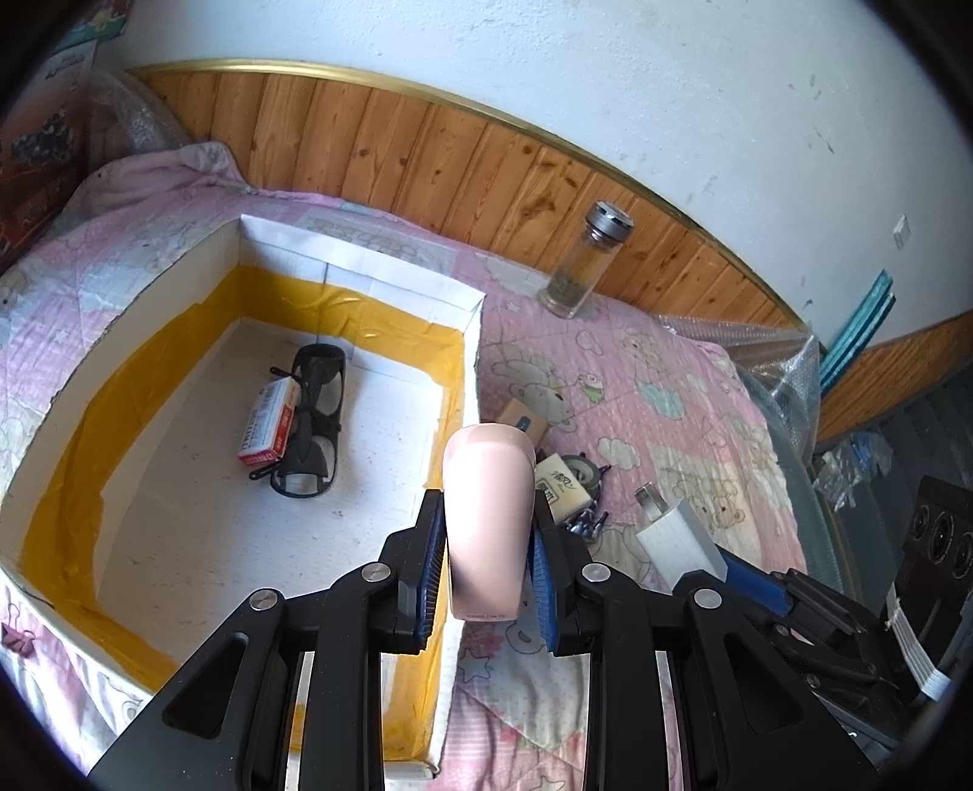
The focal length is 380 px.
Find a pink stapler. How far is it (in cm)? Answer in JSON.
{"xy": [487, 518], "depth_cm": 9.2}
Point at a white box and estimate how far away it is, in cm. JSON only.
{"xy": [365, 268], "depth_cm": 26.7}
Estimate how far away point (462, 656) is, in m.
0.220
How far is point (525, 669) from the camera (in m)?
0.227
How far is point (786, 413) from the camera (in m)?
0.815
